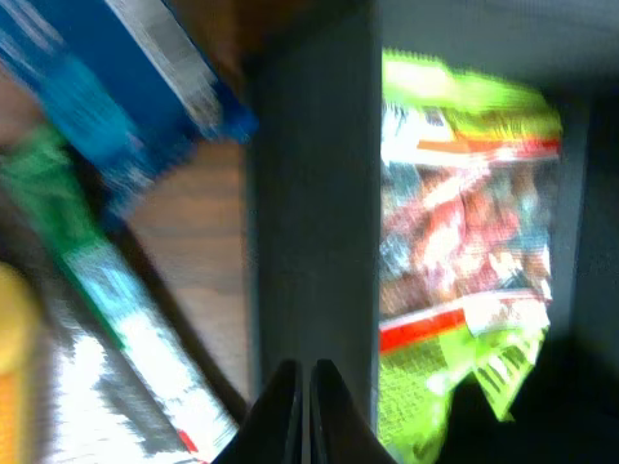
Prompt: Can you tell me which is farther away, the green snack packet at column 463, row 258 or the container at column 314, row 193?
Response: The green snack packet.

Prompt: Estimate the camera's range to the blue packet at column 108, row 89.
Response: 9.6 centimetres.

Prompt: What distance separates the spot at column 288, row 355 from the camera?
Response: 14.3 centimetres.

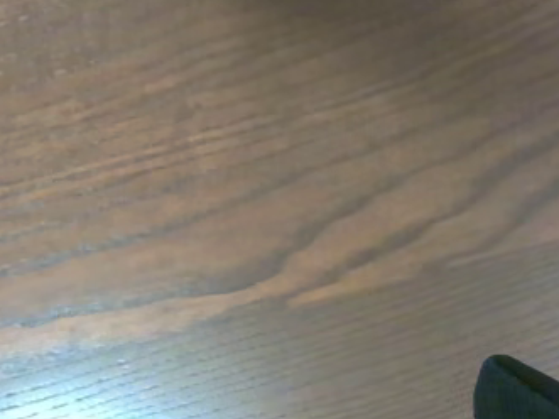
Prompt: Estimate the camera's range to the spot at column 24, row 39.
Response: 24.6 centimetres.

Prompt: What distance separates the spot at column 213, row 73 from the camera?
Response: 25.9 centimetres.

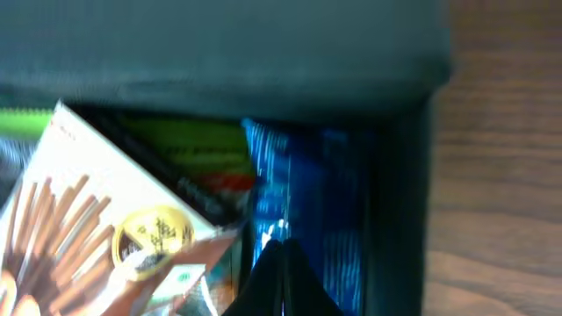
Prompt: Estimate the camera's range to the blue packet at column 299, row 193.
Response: 11.6 centimetres.

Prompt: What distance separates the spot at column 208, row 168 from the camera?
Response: 11.8 centimetres.

